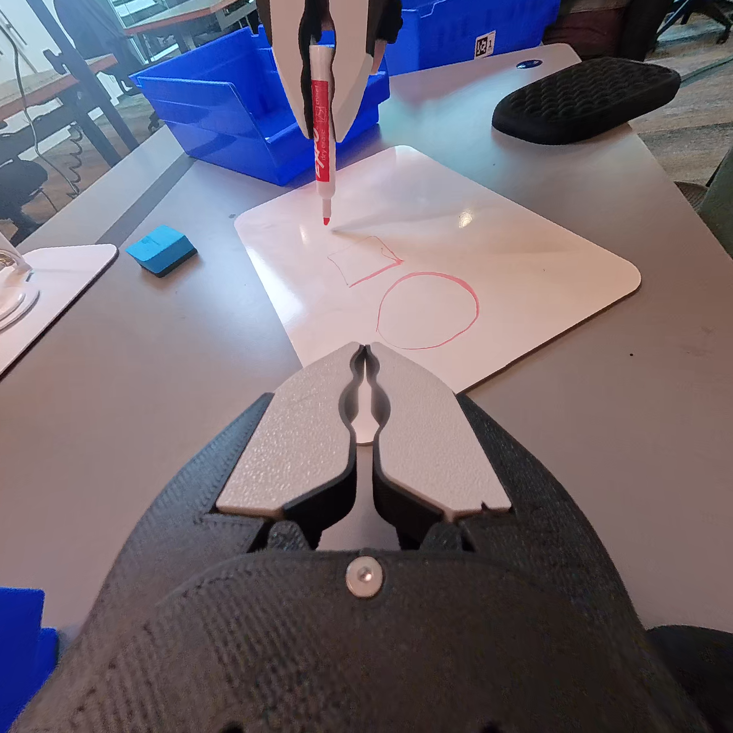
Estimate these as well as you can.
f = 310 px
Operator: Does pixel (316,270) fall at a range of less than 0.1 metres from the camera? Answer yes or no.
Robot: No
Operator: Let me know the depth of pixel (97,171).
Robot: 2.776 metres
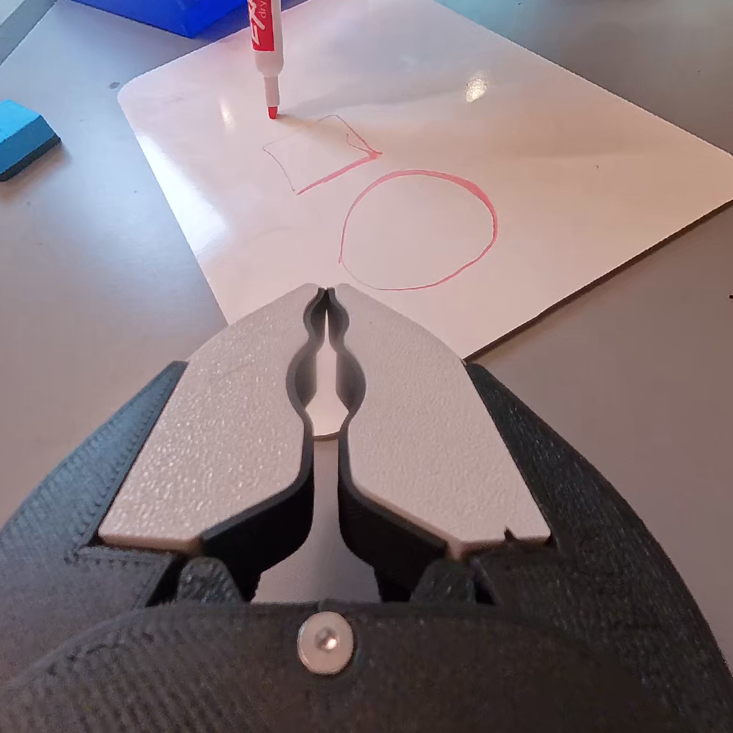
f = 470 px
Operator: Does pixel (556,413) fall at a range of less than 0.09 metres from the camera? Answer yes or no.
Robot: No
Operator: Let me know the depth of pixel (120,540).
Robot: 0.064 metres
